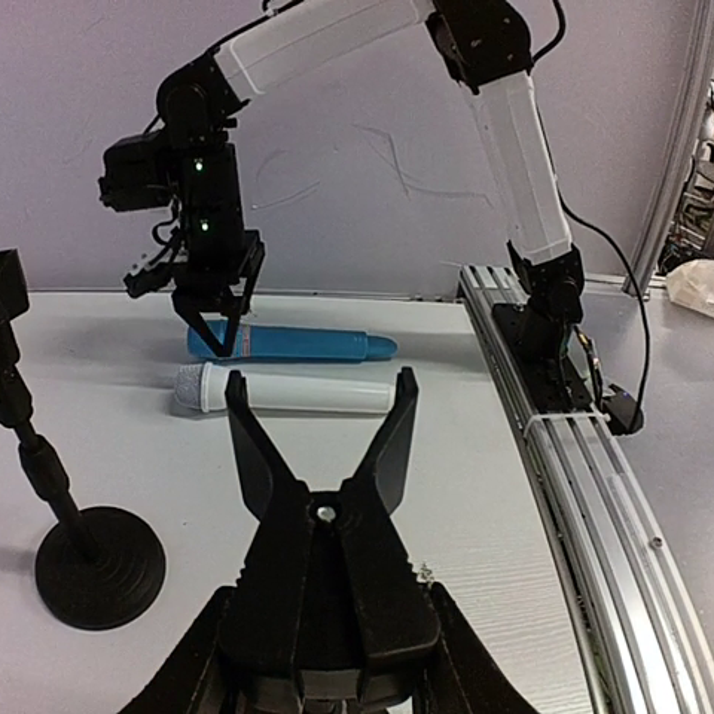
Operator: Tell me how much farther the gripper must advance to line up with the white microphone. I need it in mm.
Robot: 356 mm
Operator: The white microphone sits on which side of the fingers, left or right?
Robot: Left
